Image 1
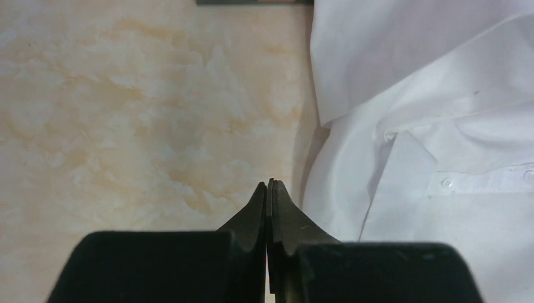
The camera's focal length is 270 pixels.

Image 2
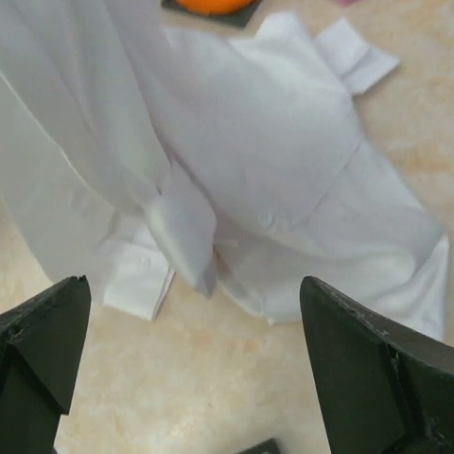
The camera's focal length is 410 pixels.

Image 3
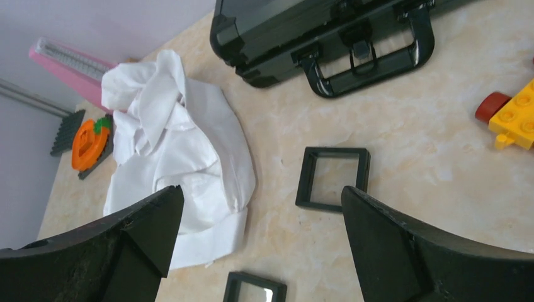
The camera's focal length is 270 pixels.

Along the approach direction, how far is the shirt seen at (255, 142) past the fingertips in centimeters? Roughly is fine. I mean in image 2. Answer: Approximately 25 cm.
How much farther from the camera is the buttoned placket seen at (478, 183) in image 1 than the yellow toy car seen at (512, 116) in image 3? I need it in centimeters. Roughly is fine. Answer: 4 cm.
